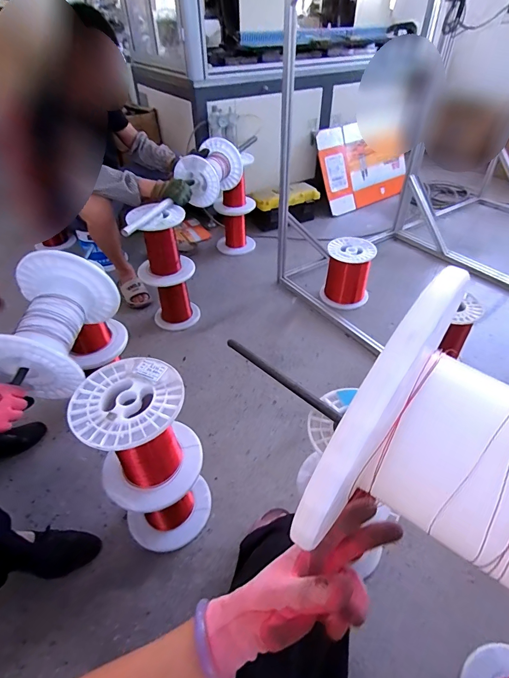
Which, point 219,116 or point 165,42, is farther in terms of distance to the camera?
point 165,42

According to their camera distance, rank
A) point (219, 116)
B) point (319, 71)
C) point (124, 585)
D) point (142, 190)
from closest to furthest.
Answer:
point (124, 585) < point (142, 190) < point (219, 116) < point (319, 71)

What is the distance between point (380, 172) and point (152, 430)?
2.32 metres

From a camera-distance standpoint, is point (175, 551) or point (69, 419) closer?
point (69, 419)

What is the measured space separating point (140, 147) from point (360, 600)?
69.08 inches

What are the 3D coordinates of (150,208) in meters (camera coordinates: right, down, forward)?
(-0.361, -0.453, 1.246)

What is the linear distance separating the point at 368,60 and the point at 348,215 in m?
0.88

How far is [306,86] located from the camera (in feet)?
6.06

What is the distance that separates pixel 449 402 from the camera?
23.1cm

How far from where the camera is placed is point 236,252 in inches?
75.22

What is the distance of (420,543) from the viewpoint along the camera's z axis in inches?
33.92

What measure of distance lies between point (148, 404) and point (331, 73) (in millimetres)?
2151

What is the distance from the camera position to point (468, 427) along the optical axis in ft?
0.75

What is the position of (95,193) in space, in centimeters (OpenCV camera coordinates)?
(-53.5, -49.0, 120.6)

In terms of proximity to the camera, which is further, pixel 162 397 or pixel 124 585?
pixel 124 585

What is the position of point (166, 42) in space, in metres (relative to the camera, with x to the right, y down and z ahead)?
(-0.501, -1.687, 2.035)

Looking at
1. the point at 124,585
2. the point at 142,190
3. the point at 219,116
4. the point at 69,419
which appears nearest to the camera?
the point at 69,419

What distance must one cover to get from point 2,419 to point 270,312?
3.862ft

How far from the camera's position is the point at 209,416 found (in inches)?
45.64

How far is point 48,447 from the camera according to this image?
1076mm

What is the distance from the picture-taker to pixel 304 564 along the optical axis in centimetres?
32.0

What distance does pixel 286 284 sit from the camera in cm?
166.7

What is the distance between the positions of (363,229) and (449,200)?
55.9cm
